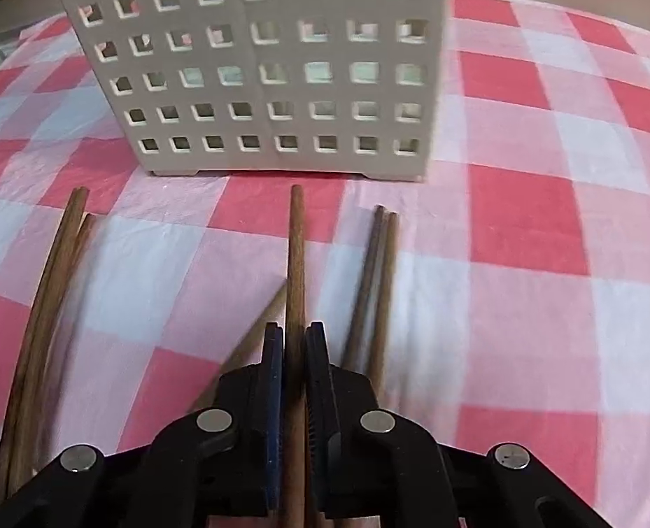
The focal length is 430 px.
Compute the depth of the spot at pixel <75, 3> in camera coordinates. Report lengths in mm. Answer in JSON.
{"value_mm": 122}
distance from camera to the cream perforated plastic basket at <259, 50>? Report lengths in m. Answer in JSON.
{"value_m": 0.141}
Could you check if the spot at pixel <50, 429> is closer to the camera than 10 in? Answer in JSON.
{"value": true}
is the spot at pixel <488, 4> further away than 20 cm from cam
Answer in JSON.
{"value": true}
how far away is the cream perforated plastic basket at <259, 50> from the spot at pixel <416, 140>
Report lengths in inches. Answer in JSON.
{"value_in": 2.9}
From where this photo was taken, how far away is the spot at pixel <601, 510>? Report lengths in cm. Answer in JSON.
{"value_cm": 10.9}
